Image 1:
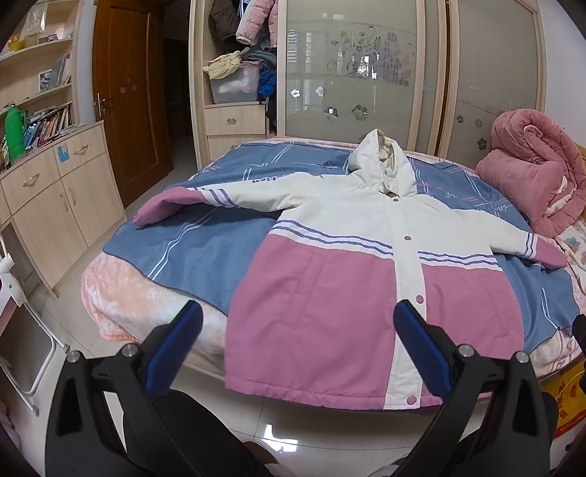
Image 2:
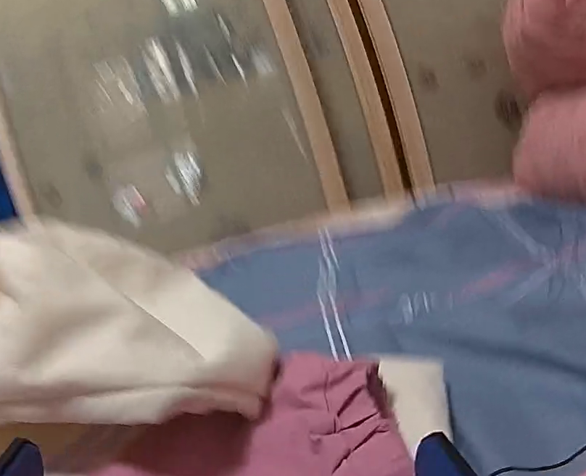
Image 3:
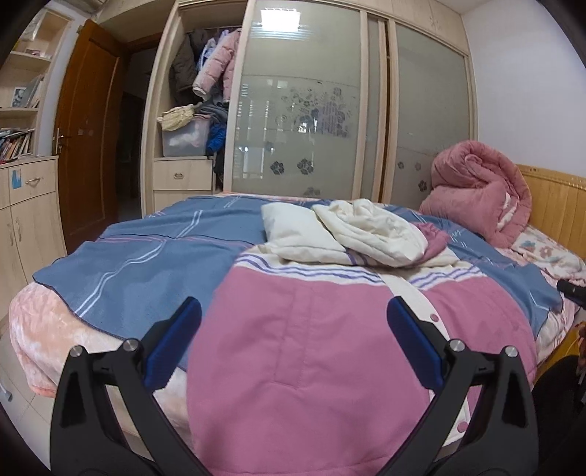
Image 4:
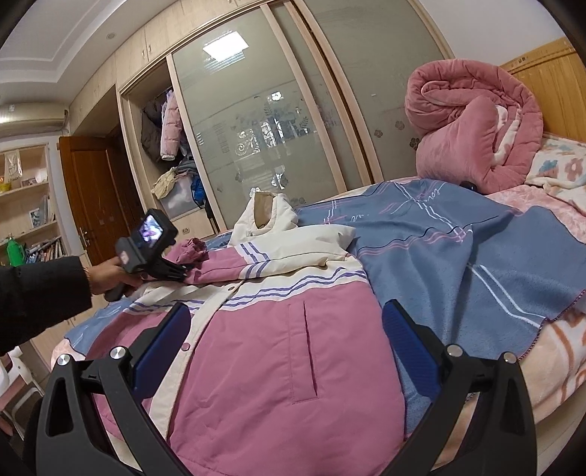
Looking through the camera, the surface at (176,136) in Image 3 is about 1.253m away.
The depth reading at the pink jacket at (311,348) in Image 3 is 0.210m.
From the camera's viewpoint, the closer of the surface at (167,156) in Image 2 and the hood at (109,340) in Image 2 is the hood at (109,340) in Image 2.
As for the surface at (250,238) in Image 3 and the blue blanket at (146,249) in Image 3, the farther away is the surface at (250,238) in Image 3.
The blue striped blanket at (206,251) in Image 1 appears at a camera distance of 0.419m.
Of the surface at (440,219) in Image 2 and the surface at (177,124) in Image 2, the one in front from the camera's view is the surface at (440,219) in Image 2.
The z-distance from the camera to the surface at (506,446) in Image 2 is 0.257m.
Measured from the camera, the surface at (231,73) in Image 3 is 1.147m away.
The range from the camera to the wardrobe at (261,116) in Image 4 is 1.245m.
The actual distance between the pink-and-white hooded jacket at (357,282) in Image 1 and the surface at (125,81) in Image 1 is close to 2.260m.
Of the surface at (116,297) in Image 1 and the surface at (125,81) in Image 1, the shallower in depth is the surface at (116,297) in Image 1.
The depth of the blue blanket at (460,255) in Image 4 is 0.248m.
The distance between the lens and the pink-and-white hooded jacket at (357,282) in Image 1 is 0.366m.
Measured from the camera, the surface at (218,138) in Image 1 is 1.468m away.
